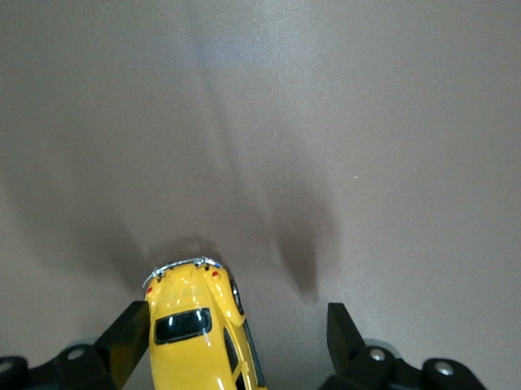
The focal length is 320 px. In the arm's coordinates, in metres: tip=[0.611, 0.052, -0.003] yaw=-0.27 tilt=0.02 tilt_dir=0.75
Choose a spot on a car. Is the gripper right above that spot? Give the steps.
Car: at (191, 326)
Going straight down, the gripper lands at: (241, 310)
Error right in the picture ≈ -0.020 m
Error up in the picture ≈ 0.007 m, ignoring height (the point only appears below the landing spot because of the viewpoint)
Picture right, in the arm's axes = (cos(yaw), sin(yaw)) = (cos(-0.27), sin(-0.27)) = (0.964, -0.267)
Picture up, in the arm's axes = (-sin(yaw), cos(yaw)) = (0.267, 0.964)
Move = error right × picture right + error up × picture up = -0.020 × (0.964, -0.267) + 0.007 × (0.267, 0.964) = (-0.017, 0.012) m
New position = tip + move = (0.611, 0.052) + (-0.017, 0.012) = (0.594, 0.064) m
Distance to move = √((-0.017)² + 0.012²) = 0.021 m
Lined up (within 0.02 m)? 0.021 ≥ 0.02, so no
